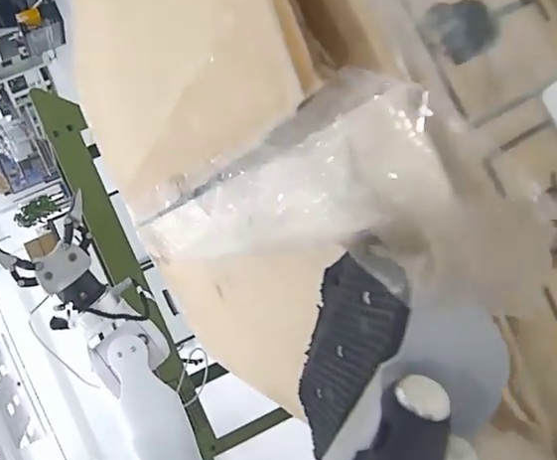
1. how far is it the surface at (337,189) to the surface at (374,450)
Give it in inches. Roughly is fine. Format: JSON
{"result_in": 2}
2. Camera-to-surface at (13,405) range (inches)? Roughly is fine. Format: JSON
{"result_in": 240}
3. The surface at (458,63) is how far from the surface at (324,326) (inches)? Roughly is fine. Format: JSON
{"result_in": 2}
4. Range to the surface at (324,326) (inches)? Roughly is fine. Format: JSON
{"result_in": 4}
